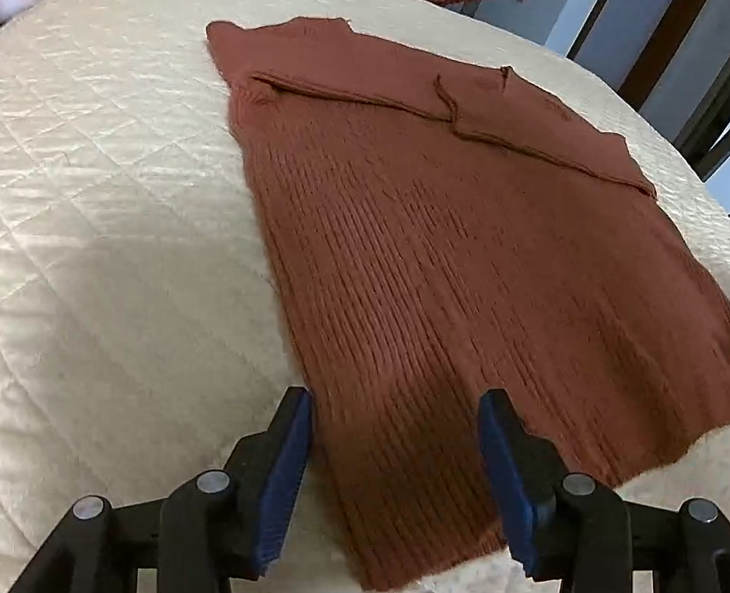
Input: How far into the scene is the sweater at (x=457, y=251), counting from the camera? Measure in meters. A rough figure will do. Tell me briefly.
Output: Measured from the camera, the sweater at (x=457, y=251) is 0.19 m away.
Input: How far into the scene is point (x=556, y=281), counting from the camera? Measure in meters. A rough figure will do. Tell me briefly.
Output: Measured from the camera, point (x=556, y=281) is 0.20 m away.
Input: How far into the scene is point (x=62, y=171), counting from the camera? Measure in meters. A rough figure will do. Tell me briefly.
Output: Measured from the camera, point (x=62, y=171) is 0.16 m away.
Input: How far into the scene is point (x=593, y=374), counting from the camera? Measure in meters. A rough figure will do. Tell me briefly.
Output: Measured from the camera, point (x=593, y=374) is 0.17 m away.
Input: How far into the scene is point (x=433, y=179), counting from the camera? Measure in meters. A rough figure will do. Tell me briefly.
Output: Measured from the camera, point (x=433, y=179) is 0.22 m away.
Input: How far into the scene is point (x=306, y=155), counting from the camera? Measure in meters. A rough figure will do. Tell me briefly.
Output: Measured from the camera, point (x=306, y=155) is 0.20 m away.
